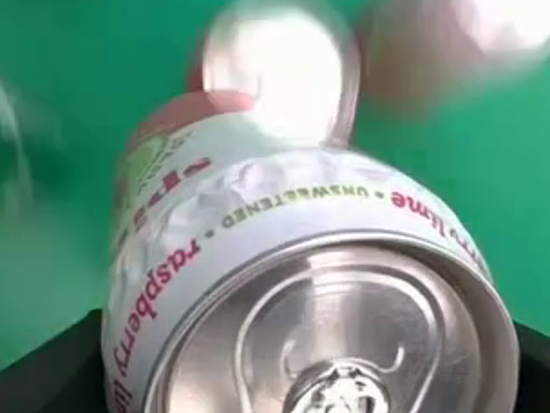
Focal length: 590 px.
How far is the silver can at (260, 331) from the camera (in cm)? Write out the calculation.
True size ≈ 6.0 cm
Opposite edges: (105, 314), (516, 360)
Size in pixels = √((516 - 105)² + (360 - 314)²) = 414 px
Depth = focal length · true size / size in pixels = 590 · 6.0 / 414 = 8.6 cm
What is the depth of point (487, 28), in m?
0.21
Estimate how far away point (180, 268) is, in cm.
7.8
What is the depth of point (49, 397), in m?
0.07
